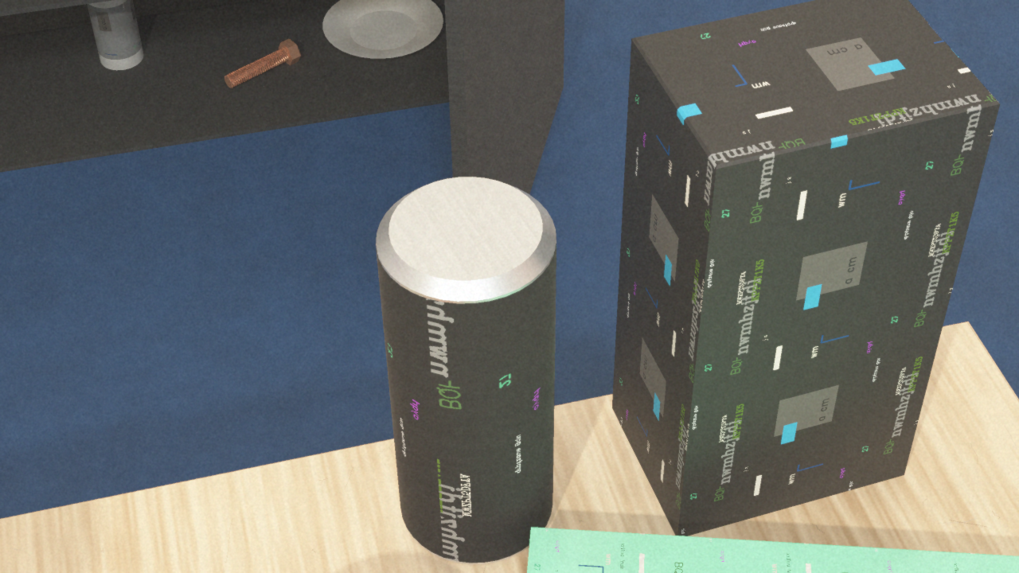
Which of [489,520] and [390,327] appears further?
[489,520]

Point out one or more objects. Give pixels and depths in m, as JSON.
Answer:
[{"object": "box", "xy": [788, 250], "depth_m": 0.467}]

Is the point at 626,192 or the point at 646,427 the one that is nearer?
the point at 626,192

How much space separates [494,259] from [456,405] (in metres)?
0.052

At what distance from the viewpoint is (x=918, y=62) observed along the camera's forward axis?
18.36 inches

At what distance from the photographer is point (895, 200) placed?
0.467m

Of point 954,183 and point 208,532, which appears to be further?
point 208,532

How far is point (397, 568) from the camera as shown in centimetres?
54.5

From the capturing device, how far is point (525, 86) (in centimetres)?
158.1

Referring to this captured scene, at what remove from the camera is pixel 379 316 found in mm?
1586

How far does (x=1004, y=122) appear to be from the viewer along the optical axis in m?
1.791

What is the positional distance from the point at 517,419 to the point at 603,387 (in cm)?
102.5

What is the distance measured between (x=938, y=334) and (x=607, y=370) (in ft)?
3.330

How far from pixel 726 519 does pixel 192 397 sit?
102.9cm

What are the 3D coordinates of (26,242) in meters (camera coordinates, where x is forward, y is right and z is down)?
(1.667, -0.501, -0.046)

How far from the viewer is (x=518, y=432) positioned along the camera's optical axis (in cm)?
50.0

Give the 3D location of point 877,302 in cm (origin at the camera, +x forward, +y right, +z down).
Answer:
(49.7, 11.4, 0.5)

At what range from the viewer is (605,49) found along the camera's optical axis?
189.5 centimetres
